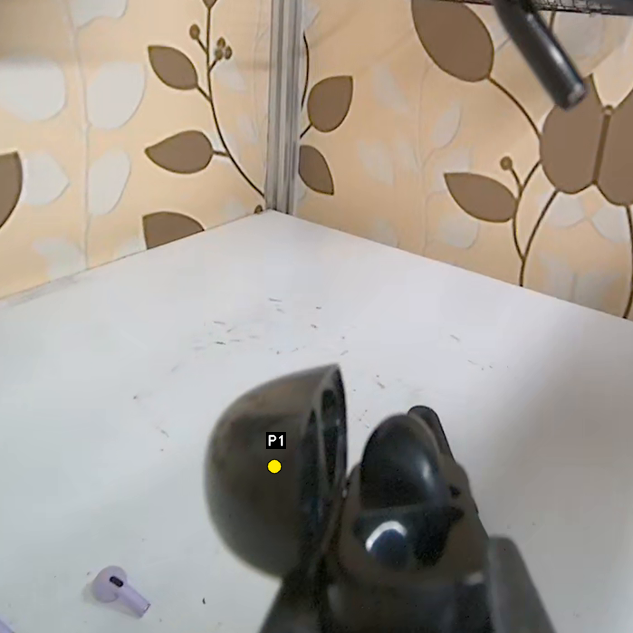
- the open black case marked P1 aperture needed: 0.020 m
